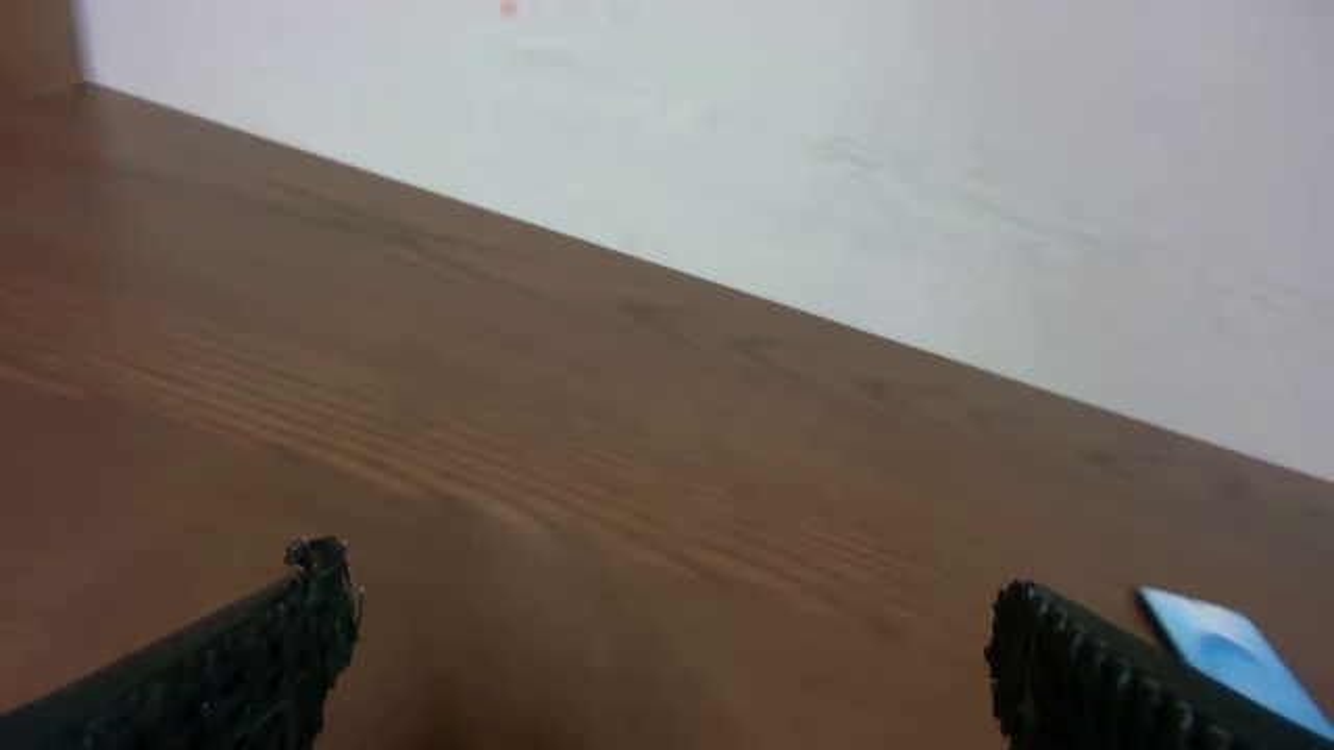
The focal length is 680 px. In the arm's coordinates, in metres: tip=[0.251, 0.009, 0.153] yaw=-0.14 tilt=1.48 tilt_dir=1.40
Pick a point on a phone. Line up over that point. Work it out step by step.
Phone: at (1216, 638)
Spot straight below the gripper: below the image
Offset right in the image: about 0.378 m
Offset up in the image: about 0.188 m
Image right, in the arm's axes = (cos(yaw), sin(yaw)) = (cos(-0.14), sin(-0.14)) = (0.990, -0.140)
Image up, in the arm's axes = (-sin(yaw), cos(yaw)) = (0.140, 0.990)
Move = offset right * image right + offset up * image up = 0.378 * (0.990, -0.140) + 0.188 * (0.140, 0.990) = (0.401, 0.133) m
Goal = tip + move = (0.251, 0.009) + (0.401, 0.133) = (0.652, 0.142) m
Length of the move = sqrt(0.401^2 + 0.133^2) = 0.422 m
Lined up before moving (within 0.02 m)? 0.422 >= 0.02, so no
